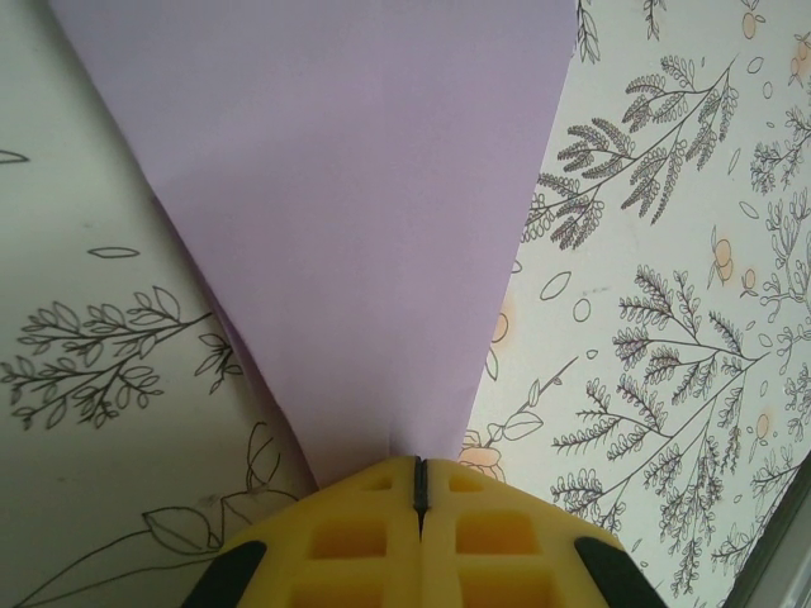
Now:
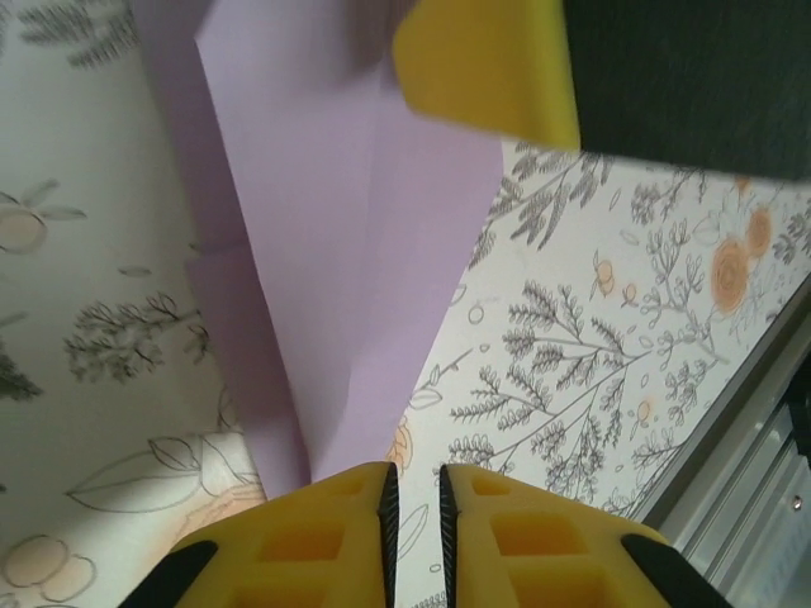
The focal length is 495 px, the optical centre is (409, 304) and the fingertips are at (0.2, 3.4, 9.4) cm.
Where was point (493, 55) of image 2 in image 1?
out of view
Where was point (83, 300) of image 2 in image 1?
[30, 300]
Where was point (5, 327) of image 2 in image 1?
out of view
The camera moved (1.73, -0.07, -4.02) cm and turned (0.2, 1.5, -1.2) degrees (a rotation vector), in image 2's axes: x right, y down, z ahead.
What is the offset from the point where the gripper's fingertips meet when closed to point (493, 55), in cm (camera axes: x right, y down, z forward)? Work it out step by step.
In image 1: out of view, so can't triangulate
Depth ≈ 7.5 cm
Right of the camera = (x − centre x) × depth / focal length = (493 − 409) × 7.5 / 495 = 1.3 cm
Down from the camera = (y − centre y) × depth / focal length = (55 − 304) × 7.5 / 495 = -3.8 cm
Offset = (right, down, depth) − fingertips = (1.3, -3.8, 7.5) − (0.2, 3.4, 9.4) = (1.1, -7.2, -1.9) cm
Would closing now pinch that exact spot? no
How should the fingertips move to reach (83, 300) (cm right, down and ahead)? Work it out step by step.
In image 1: (30, 300)
Lens distortion: small
With the camera's turn undone = (30, 300) rotated by (-0.2, -1.5, 1.2) degrees = (9, 293)
Disparity in x = 9 − 83 = -74 px
Pixels from centre = 9 − 409 = -400 px
Depth = (focal length × move right − pixels from centre × move ahead) / disparity = (495 × 1.73 − (-400) × (-4.02)) / (-74) = (856.35 − 1608) / (-74) = -751.65 / (-74) = 10.2 cm
Right of the camera = (x − centre x) × depth / focal length = (83 − 409) × 10.2 / 495 = -6.7 cm
Down from the camera = (y − centre y) × depth / focal length = (300 − 304) × 10.2 / 495 = -0.1 cm
Offset = (right, down, depth) − fingertips = (-6.7, -0.1, 10.2) − (0.2, 3.4, 9.4) = (-6.9, -3.5, 0.8) cm
Would closing now pinch that exact spot? no
